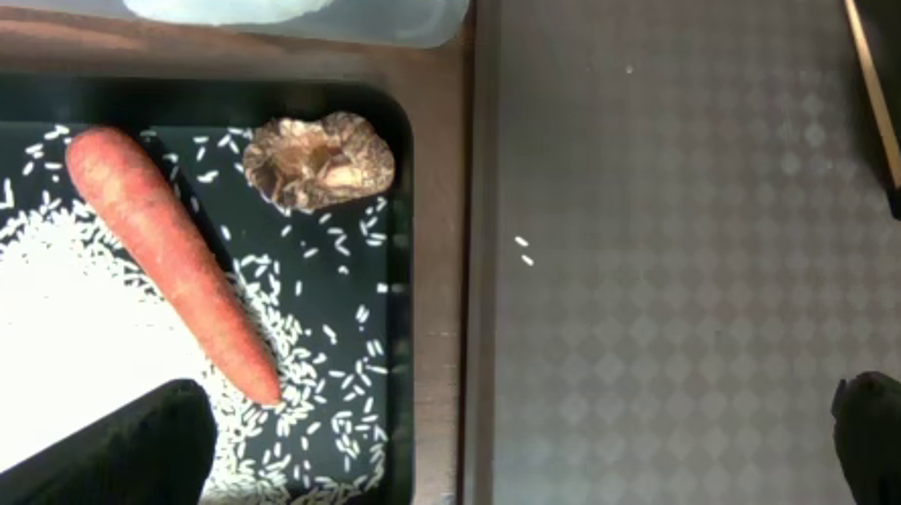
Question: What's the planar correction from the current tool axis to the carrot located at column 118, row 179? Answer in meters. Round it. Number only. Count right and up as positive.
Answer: -0.16, -0.04

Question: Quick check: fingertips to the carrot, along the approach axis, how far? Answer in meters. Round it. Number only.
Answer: 0.16

